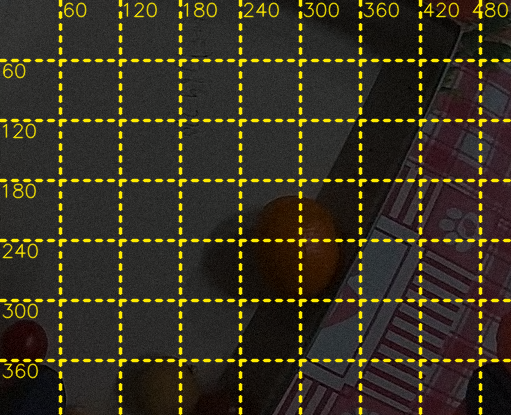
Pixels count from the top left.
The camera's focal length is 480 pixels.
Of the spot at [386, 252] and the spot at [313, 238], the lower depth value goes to the spot at [313, 238].
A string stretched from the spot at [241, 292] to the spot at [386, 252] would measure 63 millimeters.
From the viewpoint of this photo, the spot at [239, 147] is 206 millimeters away.
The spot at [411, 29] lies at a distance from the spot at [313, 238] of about 102 millimeters.
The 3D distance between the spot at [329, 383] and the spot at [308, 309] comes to 34 millimeters.
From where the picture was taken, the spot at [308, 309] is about 193 millimeters away.
